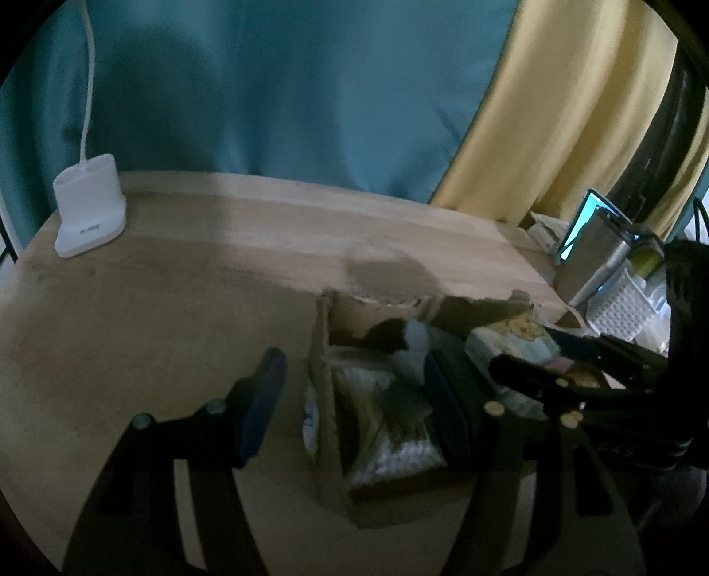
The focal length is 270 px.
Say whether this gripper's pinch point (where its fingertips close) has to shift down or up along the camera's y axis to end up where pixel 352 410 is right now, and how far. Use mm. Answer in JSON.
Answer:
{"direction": "down", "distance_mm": 33}

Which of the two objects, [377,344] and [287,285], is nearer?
[377,344]

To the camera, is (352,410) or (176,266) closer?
(352,410)

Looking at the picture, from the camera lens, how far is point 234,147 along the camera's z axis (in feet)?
1.06

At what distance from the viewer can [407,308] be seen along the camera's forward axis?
168mm

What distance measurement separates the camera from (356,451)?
0.12m

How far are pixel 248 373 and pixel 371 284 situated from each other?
0.15m

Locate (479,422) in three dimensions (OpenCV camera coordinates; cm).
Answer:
(4.0, 4.3, 7.1)

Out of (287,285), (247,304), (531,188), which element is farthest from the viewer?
(531,188)

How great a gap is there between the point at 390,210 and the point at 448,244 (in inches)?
3.91

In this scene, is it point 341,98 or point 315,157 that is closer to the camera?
point 341,98

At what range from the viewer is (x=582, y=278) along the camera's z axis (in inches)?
12.37

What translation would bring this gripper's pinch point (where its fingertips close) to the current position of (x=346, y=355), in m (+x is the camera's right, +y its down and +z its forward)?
(-0.004, 0.008, 0.035)

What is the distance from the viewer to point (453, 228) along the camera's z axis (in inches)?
16.19

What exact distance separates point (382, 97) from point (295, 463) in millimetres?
392

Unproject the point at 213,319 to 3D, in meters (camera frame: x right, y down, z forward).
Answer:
(-0.111, 0.027, 0.197)

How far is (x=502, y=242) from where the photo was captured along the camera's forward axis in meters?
0.43

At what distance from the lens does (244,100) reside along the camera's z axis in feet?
0.88

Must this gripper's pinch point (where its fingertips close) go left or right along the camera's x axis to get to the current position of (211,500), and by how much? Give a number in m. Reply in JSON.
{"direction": "left", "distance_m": 0.032}

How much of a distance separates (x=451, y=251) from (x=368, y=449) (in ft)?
0.98

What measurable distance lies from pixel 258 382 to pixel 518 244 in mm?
507

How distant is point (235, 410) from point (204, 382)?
112mm

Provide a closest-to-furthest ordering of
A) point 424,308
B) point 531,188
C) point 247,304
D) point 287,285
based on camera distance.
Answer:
1. point 424,308
2. point 247,304
3. point 287,285
4. point 531,188

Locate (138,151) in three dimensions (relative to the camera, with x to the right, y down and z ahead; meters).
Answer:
(-0.323, -0.204, 0.278)

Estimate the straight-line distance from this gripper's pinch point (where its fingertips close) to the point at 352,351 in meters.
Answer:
0.04

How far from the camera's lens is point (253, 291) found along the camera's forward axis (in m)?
0.23

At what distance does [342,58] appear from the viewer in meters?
0.24
